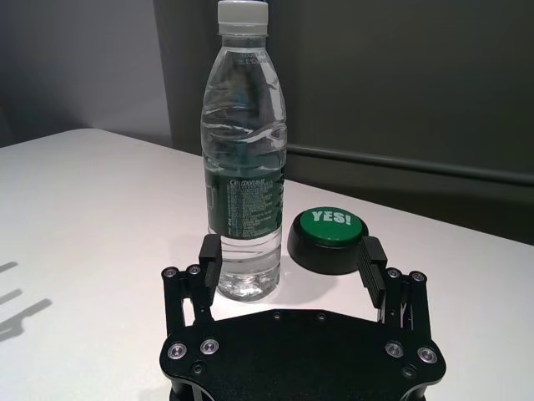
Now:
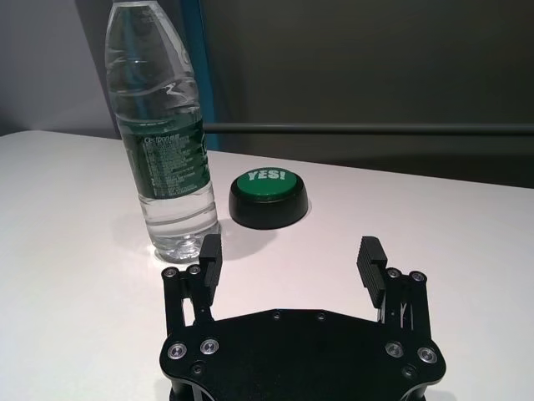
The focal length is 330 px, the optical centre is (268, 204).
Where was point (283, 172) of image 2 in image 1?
[348, 216]
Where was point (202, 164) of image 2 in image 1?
[277, 204]
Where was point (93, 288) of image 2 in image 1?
[150, 314]
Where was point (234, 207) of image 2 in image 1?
[293, 245]
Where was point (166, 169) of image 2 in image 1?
[245, 211]
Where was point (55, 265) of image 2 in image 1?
[114, 281]
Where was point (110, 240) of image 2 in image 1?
[167, 261]
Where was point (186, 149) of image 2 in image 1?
[268, 194]
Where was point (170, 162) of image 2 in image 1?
[251, 205]
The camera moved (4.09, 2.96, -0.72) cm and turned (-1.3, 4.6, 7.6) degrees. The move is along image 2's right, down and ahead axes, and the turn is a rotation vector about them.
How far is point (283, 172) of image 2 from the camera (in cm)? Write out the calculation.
In image 1: (348, 216)
Lens distortion: small
With the camera's turn undone = (348, 216) rotated by (1.3, -4.6, -7.6) degrees = (321, 200)
Shift in x = 321 − 283 = 38 px
Pixels from centre = 321 − 268 = 53 px
Depth = (focal length × move right − pixels from centre × move ahead) / shift = (330 × 4.09 − 53 × (-0.72)) / 38 = (1349.7 − (-38.16)) / 38 = 1387.86 / 38 = 36.5 cm
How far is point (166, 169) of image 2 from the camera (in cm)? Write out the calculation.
In image 1: (245, 211)
Lens distortion: small
With the camera's turn undone = (245, 211) rotated by (1.3, -4.6, -7.6) degrees = (219, 208)
Shift in x = 219 − 166 = 53 px
Pixels from centre = 219 − 268 = -49 px
Depth = (focal length × move right − pixels from centre × move ahead) / shift = (330 × 4.09 − (-49) × (-0.72)) / 53 = (1349.7 − 35.28) / 53 = 1314.42 / 53 = 24.8 cm
